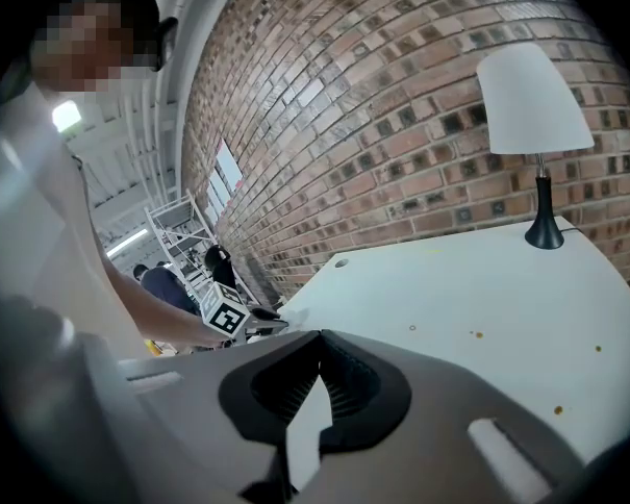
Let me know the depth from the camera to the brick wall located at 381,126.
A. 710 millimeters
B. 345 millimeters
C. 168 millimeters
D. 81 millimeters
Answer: B.
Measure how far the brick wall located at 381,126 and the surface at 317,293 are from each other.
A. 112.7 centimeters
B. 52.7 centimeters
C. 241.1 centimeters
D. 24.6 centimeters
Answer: B.
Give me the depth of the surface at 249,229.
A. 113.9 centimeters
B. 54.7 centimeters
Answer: A.
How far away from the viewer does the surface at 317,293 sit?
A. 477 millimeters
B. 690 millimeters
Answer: A.
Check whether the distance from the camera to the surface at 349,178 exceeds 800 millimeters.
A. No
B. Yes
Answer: A.
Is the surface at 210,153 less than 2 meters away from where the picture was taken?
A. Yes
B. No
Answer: A.
